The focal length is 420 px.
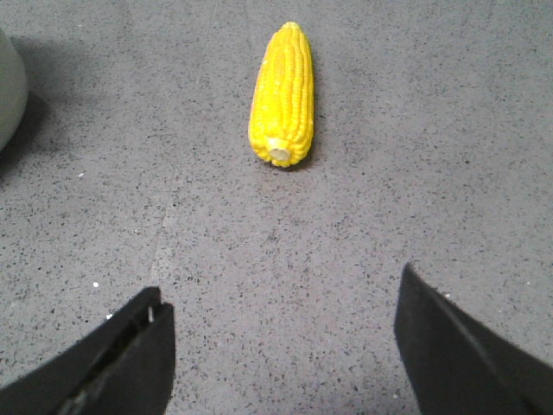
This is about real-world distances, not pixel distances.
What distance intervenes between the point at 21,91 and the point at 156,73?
12.4 centimetres

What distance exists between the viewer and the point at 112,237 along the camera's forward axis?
320 millimetres

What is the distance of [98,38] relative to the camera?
19.06 inches

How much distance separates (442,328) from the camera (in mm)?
87

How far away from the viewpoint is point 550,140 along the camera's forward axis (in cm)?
35.5

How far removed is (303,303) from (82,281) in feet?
0.507

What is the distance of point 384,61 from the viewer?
43.1 centimetres

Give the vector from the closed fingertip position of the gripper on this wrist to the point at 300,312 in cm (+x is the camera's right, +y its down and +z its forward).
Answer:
(1.4, 4.3, 16.0)

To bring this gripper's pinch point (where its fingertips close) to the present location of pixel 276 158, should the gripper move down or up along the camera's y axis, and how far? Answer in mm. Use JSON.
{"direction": "up", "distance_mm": 62}

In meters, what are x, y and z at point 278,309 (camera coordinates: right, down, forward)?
(0.003, 0.074, 0.279)

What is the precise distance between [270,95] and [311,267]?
0.141 metres

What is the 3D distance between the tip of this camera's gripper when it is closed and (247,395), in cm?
15.7

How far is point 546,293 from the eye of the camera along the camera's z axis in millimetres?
276

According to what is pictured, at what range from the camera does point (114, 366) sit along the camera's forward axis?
8.1cm

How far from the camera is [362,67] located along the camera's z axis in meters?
0.428

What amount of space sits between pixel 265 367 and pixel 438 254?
140 mm

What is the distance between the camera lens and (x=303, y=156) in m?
0.336

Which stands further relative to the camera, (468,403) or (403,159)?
(403,159)

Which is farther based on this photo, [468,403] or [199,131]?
[199,131]

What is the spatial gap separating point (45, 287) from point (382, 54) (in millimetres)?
370

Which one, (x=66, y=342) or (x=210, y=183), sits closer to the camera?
(x=66, y=342)

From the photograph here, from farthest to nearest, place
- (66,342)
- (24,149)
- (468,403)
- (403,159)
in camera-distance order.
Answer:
(24,149) → (403,159) → (66,342) → (468,403)

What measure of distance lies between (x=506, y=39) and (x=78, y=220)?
1.461 ft

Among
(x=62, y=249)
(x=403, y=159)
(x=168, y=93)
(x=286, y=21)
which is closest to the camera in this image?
(x=62, y=249)

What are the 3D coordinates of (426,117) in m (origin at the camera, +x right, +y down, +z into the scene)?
(0.136, -0.071, 0.380)

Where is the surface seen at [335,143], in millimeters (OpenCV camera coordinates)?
(54, -47, 368)

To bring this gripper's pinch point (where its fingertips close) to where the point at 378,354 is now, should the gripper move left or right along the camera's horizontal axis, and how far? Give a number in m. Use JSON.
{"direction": "right", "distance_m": 0.060}
